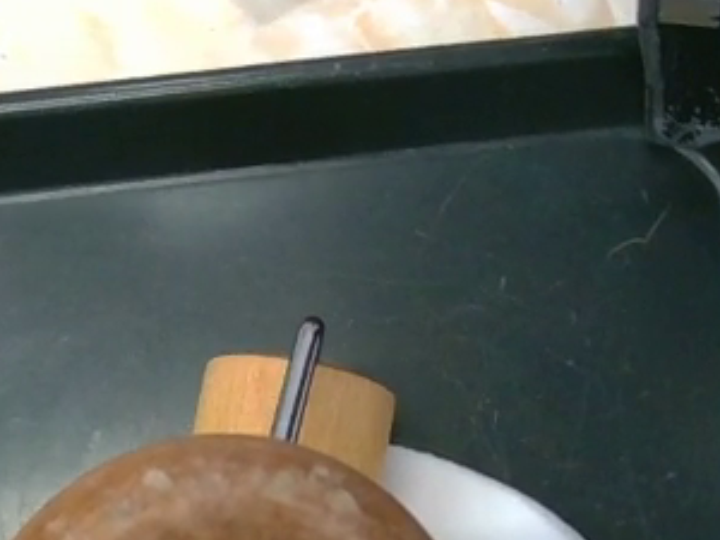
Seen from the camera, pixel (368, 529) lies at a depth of 7 centimeters.
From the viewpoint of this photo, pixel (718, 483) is 24 centimeters away.
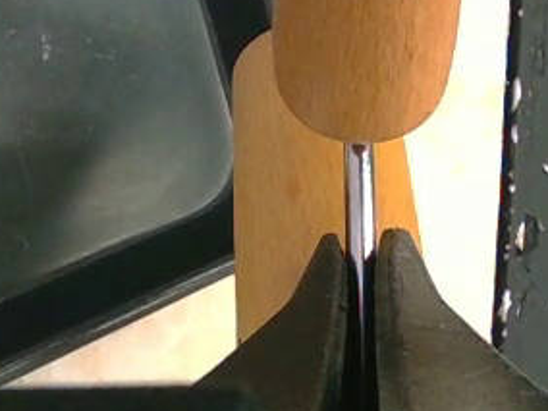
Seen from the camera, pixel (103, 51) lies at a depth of 26 centimeters.
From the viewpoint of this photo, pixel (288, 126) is 17 centimeters away.
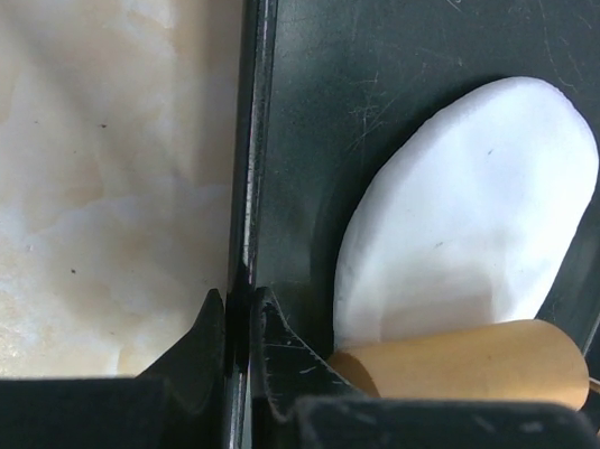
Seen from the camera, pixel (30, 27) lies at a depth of 10 centimeters.
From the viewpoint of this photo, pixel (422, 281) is 18 centimeters away.
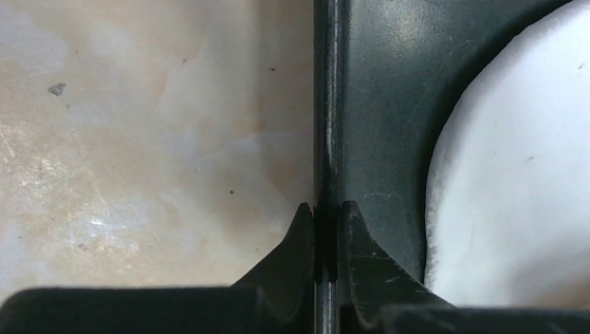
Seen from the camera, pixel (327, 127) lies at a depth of 14 centimeters.
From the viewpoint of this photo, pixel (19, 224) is 13 centimeters away.
